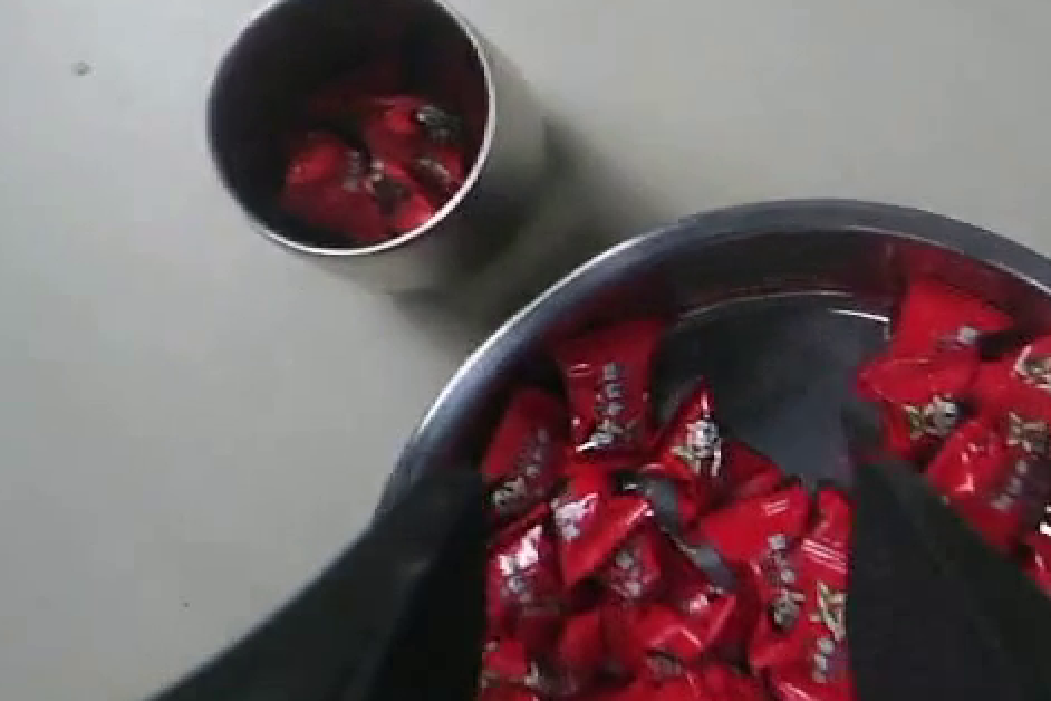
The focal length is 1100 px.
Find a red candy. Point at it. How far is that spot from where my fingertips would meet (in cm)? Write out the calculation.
Where the fingertips would meet: pixel (669, 540), depth ≈ 12.0 cm
Red candy: pixel (605, 362), depth ≈ 29.5 cm
Forward = object depth - fingertip depth = 29.5 - 12.0 = 17.5 cm
Right of the fingertips ≈ -1.8 cm
Down from the fingertips ≈ -0.1 cm
Total distance = √(forward² + right² + down²) = √(17.5² + (-1.8)² + (-0.1)²) = 17.6 cm
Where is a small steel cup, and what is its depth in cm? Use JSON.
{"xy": [329, 32], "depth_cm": 26.9}
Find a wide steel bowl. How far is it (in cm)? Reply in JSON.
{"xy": [775, 293], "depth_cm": 30.5}
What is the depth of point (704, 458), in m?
0.290
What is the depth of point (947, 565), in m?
0.093
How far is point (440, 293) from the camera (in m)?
0.320
